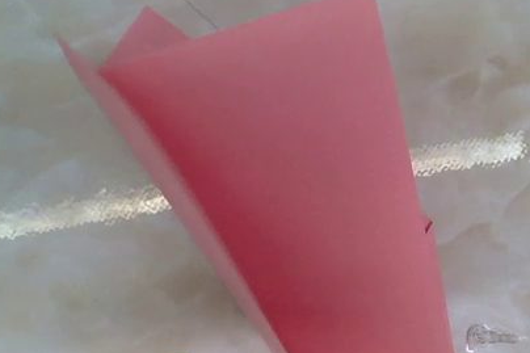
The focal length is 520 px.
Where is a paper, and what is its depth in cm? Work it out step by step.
Position in the image: (263, 125)
Edge pixels: (204, 251), (401, 115)
Apparent size = √((401 − 204)² + (251 − 115)²) = 239 px
Real size ≈ 6.2 cm
Depth = focal length × real size ÷ apparent size = 520 × 6.2 ÷ 239 = 13.5 cm
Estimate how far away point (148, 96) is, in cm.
13.1
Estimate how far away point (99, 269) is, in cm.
13.5
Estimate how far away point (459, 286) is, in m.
0.139
